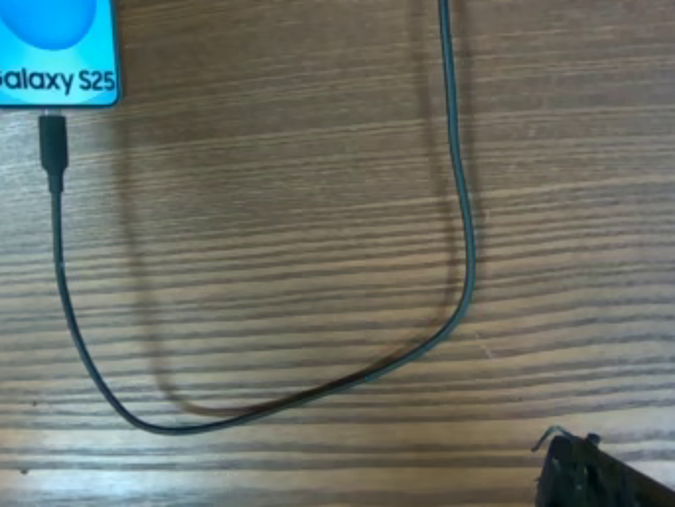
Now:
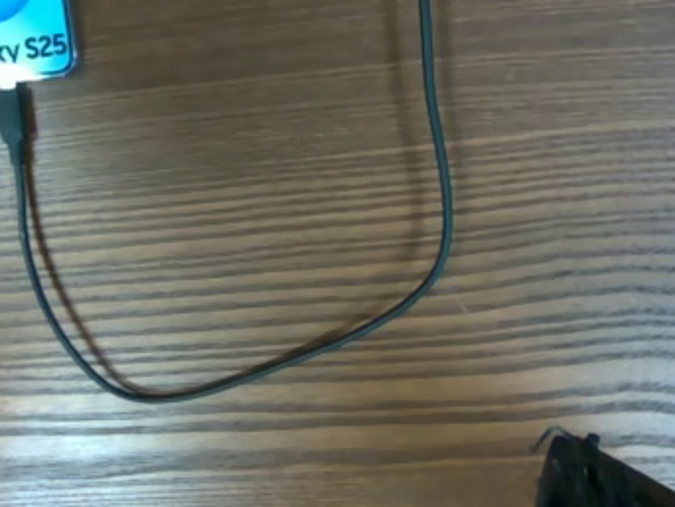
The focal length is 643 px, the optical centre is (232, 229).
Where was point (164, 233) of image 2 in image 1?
[201, 277]
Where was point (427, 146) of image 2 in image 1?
[451, 198]
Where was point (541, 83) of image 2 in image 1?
[561, 139]
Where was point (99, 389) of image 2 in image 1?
[130, 424]
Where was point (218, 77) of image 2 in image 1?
[254, 132]
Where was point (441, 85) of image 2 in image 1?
[465, 140]
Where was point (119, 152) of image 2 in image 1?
[161, 200]
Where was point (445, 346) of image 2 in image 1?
[471, 390]
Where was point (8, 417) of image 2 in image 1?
[47, 450]
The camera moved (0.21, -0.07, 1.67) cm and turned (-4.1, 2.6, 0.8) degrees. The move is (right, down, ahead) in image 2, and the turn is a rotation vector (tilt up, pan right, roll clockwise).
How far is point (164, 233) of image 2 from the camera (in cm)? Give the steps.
Same point in image 1: (201, 277)
Lens distortion: small
Without the rotation = (201, 277) rotated by (4.1, -2.6, -0.8) degrees = (172, 232)
Shift in x = 172 - 164 = 8 px, too small to triangulate
Depth ≈ 29.5 cm
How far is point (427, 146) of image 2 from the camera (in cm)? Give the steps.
Same point in image 1: (451, 198)
Lens distortion: small
Without the rotation = (451, 198) rotated by (4.1, -2.6, -0.8) degrees = (419, 150)
Shift in x = 419 - 427 = -8 px, too small to triangulate
Depth ≈ 27.1 cm
